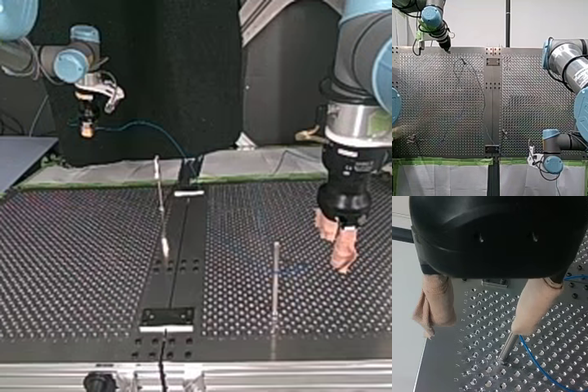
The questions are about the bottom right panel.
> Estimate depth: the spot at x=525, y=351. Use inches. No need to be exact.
The spot at x=525, y=351 sits about 15 in away.
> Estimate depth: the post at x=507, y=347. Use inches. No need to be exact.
The depth is 13 in.
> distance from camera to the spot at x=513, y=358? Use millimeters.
Close to 364 mm.
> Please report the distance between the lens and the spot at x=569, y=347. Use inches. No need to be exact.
Approximately 16 in.
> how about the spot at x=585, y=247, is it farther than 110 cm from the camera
no
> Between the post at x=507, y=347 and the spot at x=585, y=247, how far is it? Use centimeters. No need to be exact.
About 40 cm.
